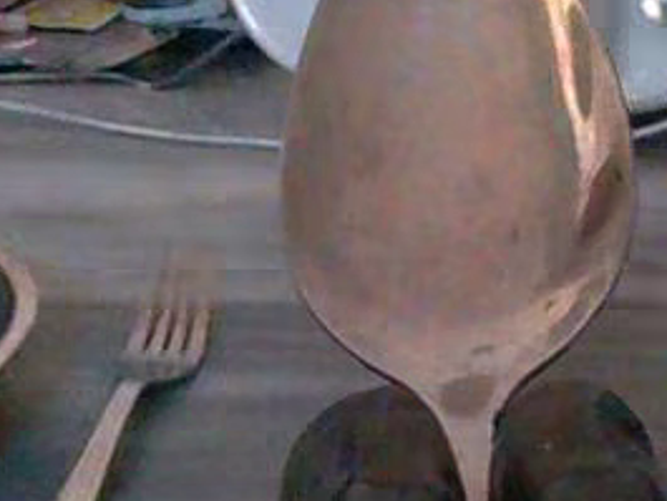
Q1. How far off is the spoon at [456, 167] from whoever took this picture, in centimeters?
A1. 12.1 cm or so.

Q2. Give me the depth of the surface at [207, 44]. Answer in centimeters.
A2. I'd estimate 64.3 cm.

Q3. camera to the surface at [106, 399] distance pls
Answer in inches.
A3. Estimated at 11.6 in.

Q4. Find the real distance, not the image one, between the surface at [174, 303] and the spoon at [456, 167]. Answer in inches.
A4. approx 9.3 in

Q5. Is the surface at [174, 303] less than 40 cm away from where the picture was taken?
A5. yes

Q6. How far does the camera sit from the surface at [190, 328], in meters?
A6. Maybe 0.328 m.

